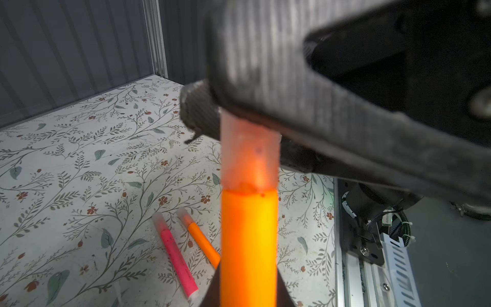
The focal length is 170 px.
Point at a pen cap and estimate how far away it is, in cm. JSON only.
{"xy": [185, 218], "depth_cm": 28.8}
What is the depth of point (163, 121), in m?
0.479
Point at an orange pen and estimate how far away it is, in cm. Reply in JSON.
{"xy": [203, 243], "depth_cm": 26.4}
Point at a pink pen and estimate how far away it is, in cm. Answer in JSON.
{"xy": [186, 279], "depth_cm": 22.8}
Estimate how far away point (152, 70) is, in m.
0.712
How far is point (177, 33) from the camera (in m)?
0.627
